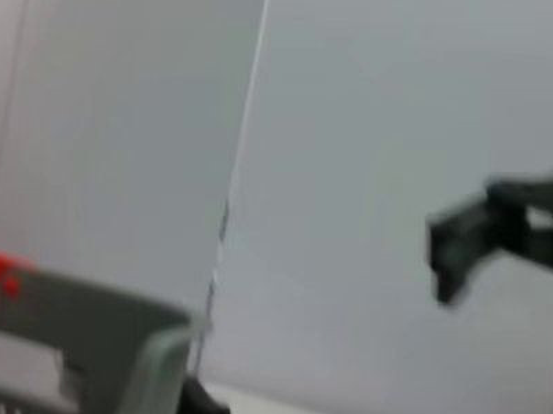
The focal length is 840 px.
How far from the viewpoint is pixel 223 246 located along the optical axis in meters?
0.952

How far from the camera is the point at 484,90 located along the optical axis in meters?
0.866

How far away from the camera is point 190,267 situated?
90.1 centimetres

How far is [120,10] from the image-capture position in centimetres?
69.6

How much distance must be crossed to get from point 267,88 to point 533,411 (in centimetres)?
44.4

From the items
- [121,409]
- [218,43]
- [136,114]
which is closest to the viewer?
[121,409]

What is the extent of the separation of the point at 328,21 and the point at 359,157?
6.08 inches

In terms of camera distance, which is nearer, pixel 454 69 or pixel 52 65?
pixel 52 65

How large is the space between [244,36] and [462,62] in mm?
236

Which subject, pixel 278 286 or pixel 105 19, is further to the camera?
pixel 278 286

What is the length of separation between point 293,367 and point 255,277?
0.109 metres

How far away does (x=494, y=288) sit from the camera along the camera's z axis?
33.89 inches

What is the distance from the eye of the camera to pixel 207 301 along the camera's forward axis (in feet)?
3.112

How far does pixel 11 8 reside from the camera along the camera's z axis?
0.579 m

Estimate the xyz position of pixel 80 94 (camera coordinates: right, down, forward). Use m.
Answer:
(-0.154, -0.089, 0.667)

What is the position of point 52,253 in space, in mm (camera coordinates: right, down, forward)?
(-176, 37, 672)

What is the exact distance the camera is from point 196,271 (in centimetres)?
91.3

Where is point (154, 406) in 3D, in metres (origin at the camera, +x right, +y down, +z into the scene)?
(-0.045, 0.075, 0.317)

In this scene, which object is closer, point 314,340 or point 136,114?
point 136,114

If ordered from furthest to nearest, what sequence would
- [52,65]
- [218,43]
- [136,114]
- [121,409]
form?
1. [218,43]
2. [136,114]
3. [52,65]
4. [121,409]

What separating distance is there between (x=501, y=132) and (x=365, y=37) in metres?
0.179

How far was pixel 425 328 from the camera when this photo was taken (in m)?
0.882

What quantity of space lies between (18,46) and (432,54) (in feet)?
1.488
